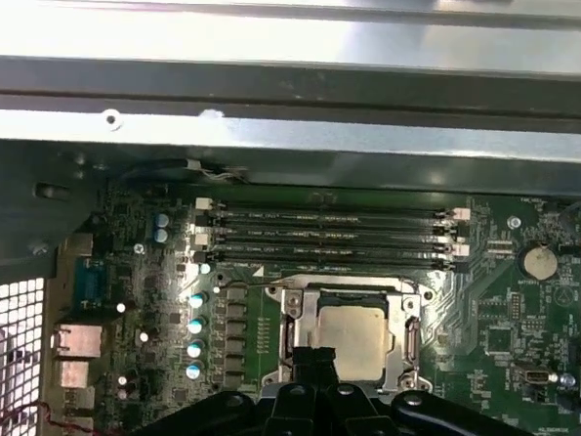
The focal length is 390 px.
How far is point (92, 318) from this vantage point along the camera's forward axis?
0.701ft

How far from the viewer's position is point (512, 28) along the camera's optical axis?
0.267 metres

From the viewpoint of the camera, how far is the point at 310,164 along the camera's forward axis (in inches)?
7.24

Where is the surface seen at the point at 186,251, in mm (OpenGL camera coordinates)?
(-63, -20, -235)

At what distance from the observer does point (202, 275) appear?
23.4 cm

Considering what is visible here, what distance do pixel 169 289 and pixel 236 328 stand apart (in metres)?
0.047

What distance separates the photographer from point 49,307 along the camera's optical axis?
20.0 cm

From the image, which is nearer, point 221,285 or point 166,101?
point 166,101

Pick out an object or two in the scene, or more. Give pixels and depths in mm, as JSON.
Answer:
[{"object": "coin battery", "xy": [537, 261], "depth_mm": 230}, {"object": "silvery cpu cover", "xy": [302, 307], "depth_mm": 229}]

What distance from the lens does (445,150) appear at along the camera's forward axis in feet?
0.289

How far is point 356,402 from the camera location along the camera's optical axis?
0.353ft

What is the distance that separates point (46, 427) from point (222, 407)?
156 mm

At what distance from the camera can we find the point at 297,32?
0.868ft

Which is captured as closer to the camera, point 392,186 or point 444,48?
point 392,186

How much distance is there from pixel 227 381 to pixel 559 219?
22.4cm

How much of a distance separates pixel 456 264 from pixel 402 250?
0.031m

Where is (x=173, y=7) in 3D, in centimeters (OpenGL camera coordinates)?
(-8.1, 14.5, -26.3)

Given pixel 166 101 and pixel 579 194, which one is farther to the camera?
pixel 579 194
